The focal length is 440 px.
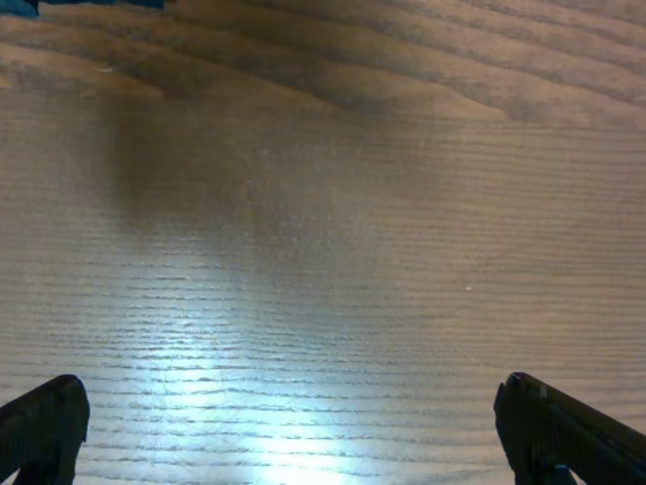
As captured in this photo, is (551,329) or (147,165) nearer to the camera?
(147,165)

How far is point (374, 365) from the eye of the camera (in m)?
0.218

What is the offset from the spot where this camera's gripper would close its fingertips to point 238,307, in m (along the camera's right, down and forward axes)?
(-0.032, -0.004, 0.105)

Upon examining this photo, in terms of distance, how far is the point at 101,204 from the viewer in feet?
0.599

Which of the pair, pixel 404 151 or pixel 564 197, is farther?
pixel 564 197

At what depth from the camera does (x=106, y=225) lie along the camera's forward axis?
0.603 ft

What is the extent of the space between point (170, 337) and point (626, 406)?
24.9 centimetres

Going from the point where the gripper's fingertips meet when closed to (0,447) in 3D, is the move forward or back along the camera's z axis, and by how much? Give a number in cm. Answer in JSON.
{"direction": "back", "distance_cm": 3.0}

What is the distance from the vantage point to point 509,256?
227mm

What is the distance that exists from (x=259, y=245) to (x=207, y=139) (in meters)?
0.052

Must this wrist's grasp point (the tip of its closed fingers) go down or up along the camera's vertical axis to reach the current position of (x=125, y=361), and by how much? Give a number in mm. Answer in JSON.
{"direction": "down", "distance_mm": 20}

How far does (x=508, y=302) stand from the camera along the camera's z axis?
229 millimetres

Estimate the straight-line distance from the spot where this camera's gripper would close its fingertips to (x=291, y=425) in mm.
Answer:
129

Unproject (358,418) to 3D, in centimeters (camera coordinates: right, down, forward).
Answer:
(1.7, 8.7, 21.9)

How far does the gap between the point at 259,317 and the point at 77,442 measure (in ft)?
0.383

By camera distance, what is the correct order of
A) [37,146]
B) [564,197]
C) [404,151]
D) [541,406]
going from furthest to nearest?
[564,197] → [404,151] → [37,146] → [541,406]

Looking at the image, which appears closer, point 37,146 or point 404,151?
point 37,146

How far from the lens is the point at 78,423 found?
0.291 ft

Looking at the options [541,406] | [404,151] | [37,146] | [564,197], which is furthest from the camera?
[564,197]

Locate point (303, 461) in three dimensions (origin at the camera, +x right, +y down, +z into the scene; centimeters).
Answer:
(-1.0, 10.8, 21.5)

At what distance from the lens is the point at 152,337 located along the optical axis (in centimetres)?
19.3

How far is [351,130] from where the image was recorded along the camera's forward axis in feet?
0.663

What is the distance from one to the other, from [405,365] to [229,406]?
3.48 inches

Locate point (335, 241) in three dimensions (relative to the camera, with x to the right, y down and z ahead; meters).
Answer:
(0.006, 0.000, 0.207)

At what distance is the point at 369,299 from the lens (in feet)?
0.700

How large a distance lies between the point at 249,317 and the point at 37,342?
0.307 feet

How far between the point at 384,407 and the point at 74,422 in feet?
0.536
